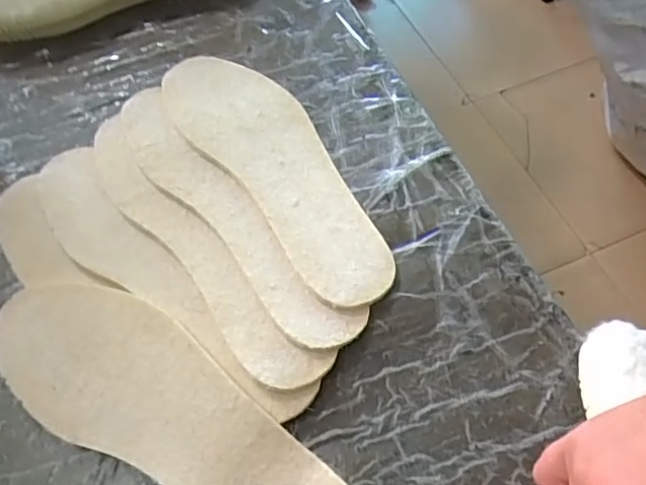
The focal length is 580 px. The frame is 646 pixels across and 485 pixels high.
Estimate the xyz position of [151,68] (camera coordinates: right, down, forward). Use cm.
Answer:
(-15.3, -15.6, 52.0)

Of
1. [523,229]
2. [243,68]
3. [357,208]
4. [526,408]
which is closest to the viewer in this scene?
[526,408]

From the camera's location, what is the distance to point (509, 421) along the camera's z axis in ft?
1.140

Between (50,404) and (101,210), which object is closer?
(50,404)

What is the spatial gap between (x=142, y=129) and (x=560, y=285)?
1034 millimetres

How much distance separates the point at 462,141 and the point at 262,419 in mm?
1187

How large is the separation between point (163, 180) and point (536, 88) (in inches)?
53.58

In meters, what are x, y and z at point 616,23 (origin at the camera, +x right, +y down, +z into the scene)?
(0.567, -0.423, 1.123)

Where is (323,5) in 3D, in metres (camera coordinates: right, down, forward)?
(0.000, -0.219, 0.538)

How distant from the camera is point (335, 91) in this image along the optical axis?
1.615 feet

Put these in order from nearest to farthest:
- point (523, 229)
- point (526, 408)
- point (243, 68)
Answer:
1. point (526, 408)
2. point (243, 68)
3. point (523, 229)

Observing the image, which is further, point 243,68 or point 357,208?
point 243,68

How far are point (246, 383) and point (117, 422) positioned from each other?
81 millimetres

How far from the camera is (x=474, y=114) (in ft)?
4.776

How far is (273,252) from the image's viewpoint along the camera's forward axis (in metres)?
0.399

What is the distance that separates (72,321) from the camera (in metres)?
0.386

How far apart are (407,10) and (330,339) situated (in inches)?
60.44

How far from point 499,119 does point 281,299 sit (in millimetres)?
1235

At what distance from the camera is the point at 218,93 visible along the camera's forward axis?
1.592ft

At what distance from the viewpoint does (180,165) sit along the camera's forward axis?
1.442 ft

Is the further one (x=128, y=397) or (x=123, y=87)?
(x=123, y=87)

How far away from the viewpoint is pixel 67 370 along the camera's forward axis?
0.372 metres

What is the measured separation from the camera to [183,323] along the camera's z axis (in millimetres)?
380
